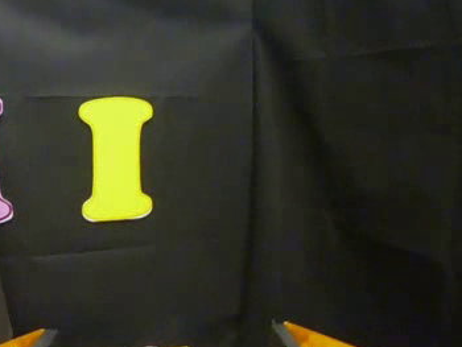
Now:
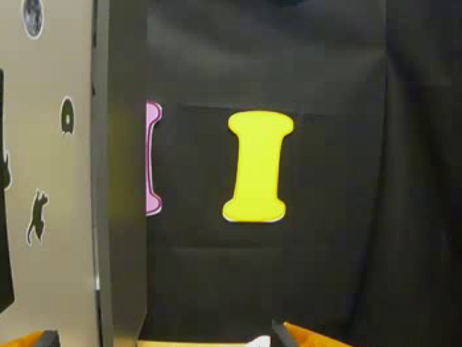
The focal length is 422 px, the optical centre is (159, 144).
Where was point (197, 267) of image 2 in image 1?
[61, 275]
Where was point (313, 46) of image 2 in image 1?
[172, 23]
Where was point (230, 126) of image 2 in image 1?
[81, 115]
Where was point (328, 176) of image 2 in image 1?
[197, 164]
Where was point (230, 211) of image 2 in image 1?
[90, 211]
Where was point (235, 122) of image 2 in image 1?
[87, 111]
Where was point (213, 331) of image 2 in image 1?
[94, 340]
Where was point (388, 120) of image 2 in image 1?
[258, 100]
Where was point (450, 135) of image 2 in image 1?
[330, 112]
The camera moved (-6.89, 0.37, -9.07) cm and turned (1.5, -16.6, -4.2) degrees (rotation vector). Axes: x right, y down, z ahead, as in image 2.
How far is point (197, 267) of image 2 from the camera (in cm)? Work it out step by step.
Same point in image 1: (61, 275)
Lens distortion: too large to triangulate
Estimated depth ≈ 97.9 cm
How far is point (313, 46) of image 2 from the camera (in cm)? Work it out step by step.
Same point in image 1: (172, 23)
Lens distortion: too large to triangulate
Estimated depth ≈ 94.5 cm
